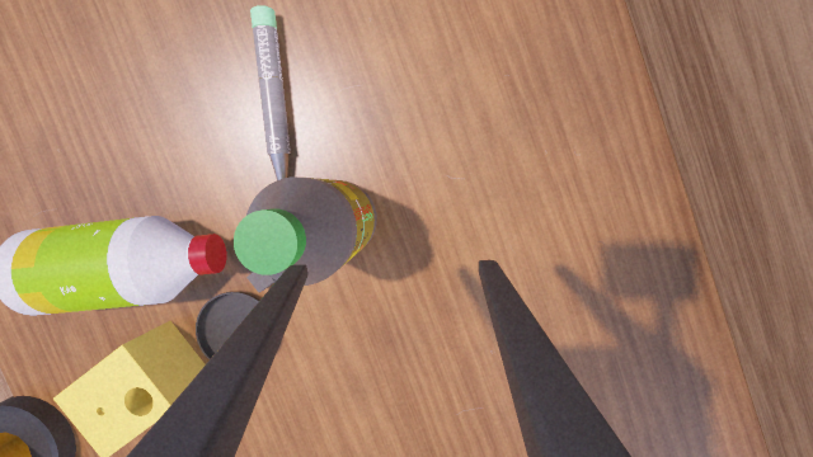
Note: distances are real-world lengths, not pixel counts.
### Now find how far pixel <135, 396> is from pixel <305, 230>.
23 centimetres.

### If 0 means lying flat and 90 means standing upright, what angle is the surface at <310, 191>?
58 deg.

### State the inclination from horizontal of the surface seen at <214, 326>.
0 deg.

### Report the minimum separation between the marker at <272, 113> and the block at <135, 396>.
15 centimetres.

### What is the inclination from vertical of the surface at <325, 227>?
32 deg.

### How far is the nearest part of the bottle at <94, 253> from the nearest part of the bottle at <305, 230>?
6 centimetres.

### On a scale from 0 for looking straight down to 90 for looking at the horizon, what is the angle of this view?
7 deg.

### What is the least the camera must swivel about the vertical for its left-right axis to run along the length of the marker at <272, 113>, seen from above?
85 deg.

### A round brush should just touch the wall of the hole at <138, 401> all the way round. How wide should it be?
2 centimetres.

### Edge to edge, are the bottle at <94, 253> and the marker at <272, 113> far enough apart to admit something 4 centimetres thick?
Yes.

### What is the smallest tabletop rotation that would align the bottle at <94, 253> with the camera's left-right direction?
6 deg.

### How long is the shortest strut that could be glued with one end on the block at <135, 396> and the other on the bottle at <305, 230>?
14 centimetres.

